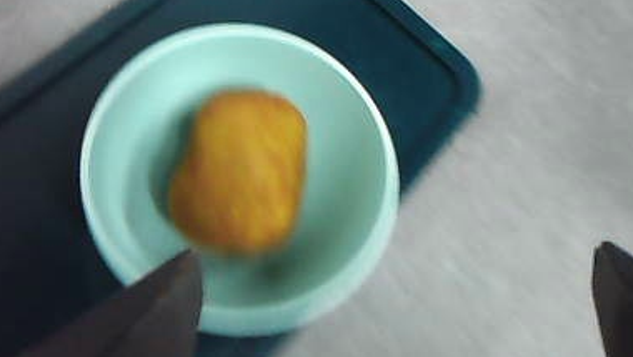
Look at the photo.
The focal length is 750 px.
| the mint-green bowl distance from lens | 31.6 cm |
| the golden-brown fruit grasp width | 4.9 cm |
